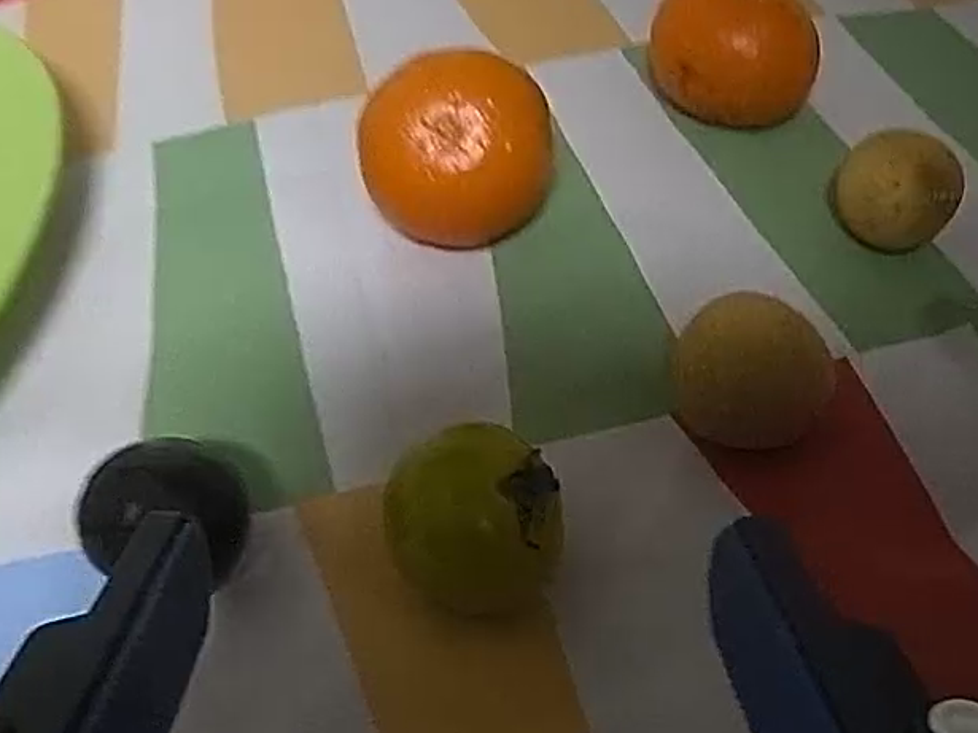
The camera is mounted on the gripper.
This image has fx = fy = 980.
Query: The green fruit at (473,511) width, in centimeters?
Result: About 2.6cm, judging by the image.
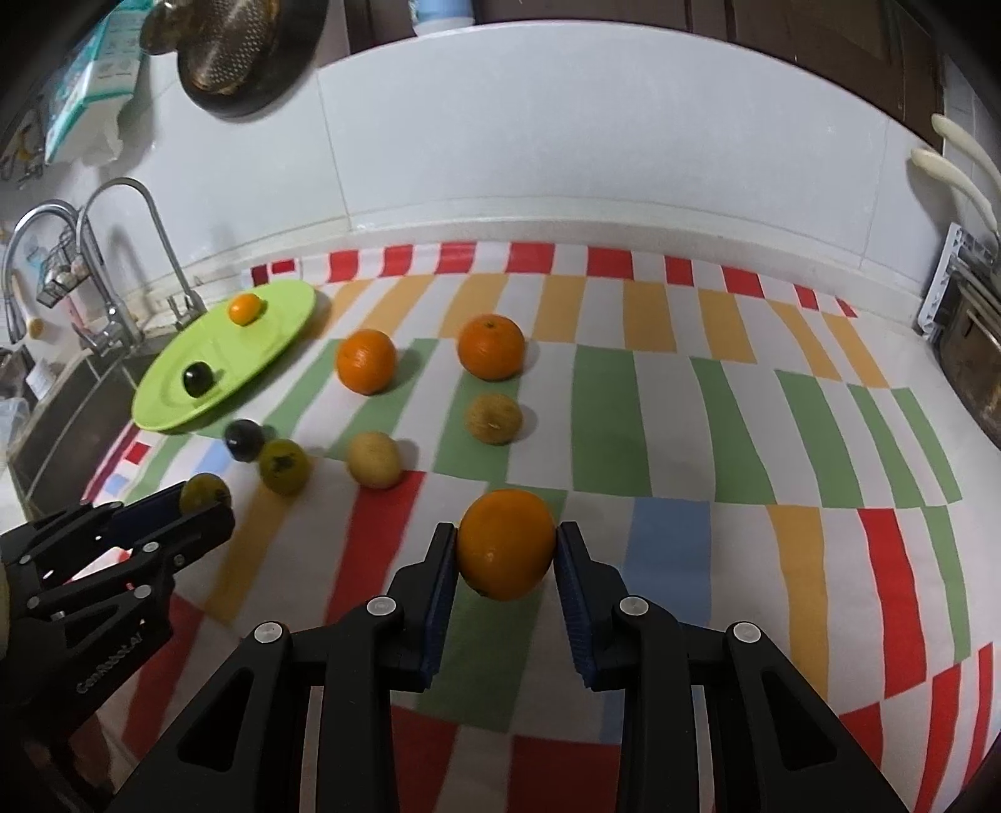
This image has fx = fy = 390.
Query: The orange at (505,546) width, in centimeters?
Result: About 2.8cm, judging by the image.
